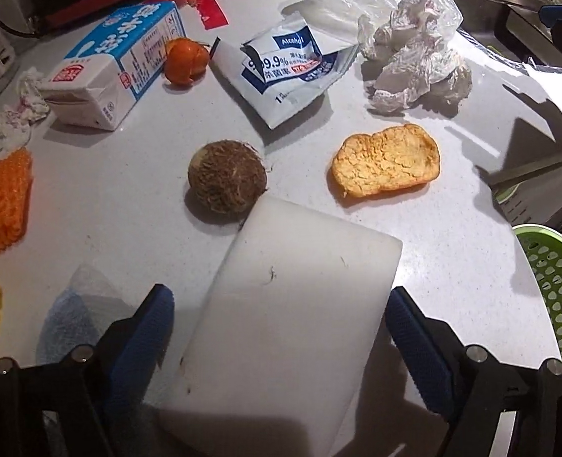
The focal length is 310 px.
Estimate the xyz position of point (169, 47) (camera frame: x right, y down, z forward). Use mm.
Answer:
(-76, -122, 175)

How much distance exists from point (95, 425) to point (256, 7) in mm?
317

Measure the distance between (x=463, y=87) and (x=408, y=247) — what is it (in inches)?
4.26

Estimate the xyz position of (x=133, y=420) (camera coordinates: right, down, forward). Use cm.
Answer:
(-6.2, 8.3, 10.2)

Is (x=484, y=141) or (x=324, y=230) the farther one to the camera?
(x=484, y=141)

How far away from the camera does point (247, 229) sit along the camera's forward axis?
120 mm

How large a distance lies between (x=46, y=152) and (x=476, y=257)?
0.907 feet

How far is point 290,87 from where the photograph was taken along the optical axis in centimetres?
15.9

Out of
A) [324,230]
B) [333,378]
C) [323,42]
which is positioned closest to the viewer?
[333,378]

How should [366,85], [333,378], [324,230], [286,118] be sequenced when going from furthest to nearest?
[366,85]
[286,118]
[324,230]
[333,378]

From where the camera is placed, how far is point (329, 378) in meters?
0.094

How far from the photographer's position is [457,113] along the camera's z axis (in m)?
0.168

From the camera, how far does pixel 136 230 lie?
141mm

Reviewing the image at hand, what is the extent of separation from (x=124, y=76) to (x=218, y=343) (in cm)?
16.8

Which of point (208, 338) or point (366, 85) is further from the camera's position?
point (366, 85)

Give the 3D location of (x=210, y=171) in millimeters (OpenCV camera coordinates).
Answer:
(-29, -23, 123)

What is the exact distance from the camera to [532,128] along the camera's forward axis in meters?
0.164

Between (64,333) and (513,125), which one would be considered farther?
(513,125)

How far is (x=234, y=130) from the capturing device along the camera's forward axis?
0.166 meters

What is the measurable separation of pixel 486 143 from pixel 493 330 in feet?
0.374

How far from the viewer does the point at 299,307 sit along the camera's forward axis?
105 millimetres

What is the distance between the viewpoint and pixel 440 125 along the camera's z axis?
0.537ft

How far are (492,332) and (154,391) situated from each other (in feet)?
0.492
